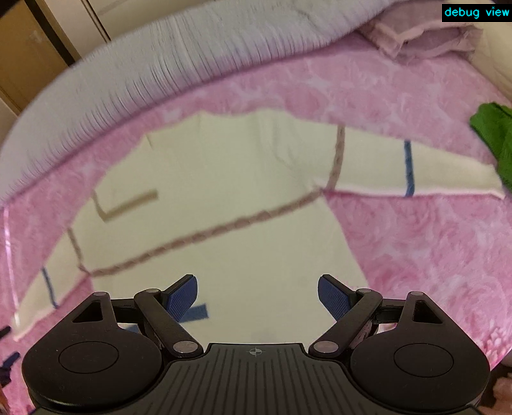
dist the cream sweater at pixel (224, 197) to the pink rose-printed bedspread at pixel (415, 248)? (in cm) 31.3
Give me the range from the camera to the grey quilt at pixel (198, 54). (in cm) 45.8
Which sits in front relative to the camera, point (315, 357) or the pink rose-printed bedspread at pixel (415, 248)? point (315, 357)
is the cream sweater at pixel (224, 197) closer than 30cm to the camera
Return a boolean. False
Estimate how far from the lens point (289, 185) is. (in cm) 36.4
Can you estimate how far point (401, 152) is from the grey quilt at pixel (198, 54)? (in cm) 50.2
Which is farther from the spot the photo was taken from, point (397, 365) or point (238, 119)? point (238, 119)
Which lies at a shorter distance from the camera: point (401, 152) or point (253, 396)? point (253, 396)
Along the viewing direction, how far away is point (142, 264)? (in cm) 35.4
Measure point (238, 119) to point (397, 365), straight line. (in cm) 47.8
